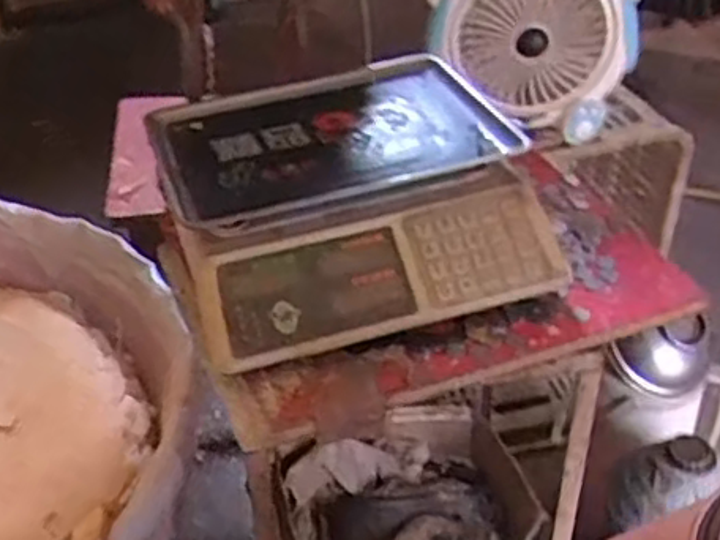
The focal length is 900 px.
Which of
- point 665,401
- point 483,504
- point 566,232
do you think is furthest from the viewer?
point 483,504

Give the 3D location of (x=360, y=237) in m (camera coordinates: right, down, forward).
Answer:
(0.001, -0.029, 0.800)

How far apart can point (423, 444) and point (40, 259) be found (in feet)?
1.930

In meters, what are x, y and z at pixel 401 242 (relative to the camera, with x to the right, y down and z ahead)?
(0.037, -0.025, 0.800)

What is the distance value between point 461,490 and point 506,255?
482 millimetres

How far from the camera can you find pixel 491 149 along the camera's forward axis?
82.6cm

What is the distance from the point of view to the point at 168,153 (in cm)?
89.4

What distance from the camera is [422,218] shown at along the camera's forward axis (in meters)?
0.806

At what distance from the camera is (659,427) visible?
3.578ft

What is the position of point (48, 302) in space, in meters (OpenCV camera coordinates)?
(-0.416, 0.043, 1.183)

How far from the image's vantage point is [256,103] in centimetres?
93.7

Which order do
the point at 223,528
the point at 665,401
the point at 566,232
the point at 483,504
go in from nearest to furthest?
the point at 566,232
the point at 665,401
the point at 483,504
the point at 223,528

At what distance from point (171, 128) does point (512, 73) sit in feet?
1.447

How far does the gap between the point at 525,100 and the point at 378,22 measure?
239mm

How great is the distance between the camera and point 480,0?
40.50 inches

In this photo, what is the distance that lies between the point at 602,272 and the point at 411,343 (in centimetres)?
20.2

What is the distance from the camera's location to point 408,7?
111.8cm

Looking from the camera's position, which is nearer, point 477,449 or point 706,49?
point 477,449

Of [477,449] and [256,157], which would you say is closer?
[256,157]

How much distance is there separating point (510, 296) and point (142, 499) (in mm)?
391

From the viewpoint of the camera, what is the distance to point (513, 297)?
31.42 inches

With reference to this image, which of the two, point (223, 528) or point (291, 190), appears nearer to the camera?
point (291, 190)

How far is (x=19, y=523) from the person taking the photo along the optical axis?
920mm
